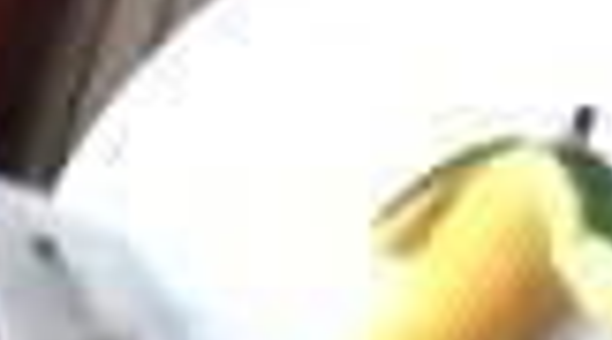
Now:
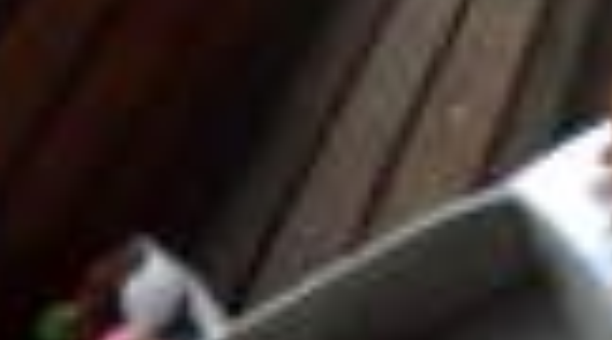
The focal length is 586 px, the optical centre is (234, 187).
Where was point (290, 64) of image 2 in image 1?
[38, 57]
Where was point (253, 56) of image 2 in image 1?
[8, 59]
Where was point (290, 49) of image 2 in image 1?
[38, 42]
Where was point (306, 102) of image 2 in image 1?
[51, 92]
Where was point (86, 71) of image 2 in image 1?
out of view
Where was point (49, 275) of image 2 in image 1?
out of view
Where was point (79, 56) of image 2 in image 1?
out of view
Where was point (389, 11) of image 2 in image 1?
out of view
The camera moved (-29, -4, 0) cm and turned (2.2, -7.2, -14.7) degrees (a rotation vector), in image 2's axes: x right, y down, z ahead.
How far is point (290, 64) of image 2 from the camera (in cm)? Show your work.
In image 1: (38, 57)
Lens distortion: too large to triangulate
Depth by eye: about 117.0 cm
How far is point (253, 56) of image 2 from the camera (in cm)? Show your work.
In image 1: (8, 59)
Lens distortion: too large to triangulate
Depth by eye: about 123.7 cm
